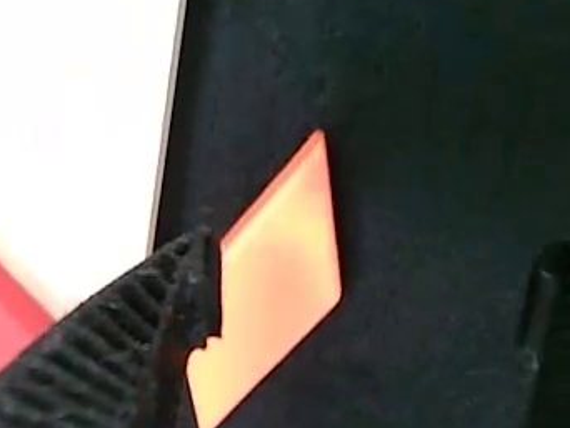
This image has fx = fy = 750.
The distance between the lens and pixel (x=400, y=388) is 17.7cm.
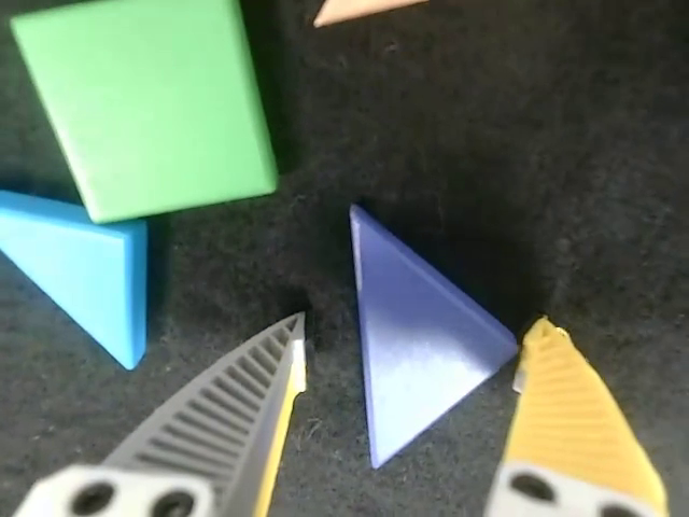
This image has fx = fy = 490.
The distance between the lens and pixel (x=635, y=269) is 11.2cm.
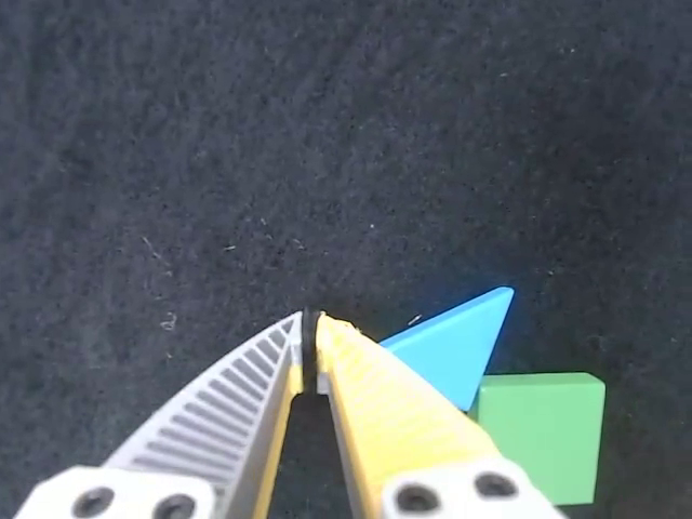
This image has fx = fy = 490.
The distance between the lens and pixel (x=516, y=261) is 13.6cm.
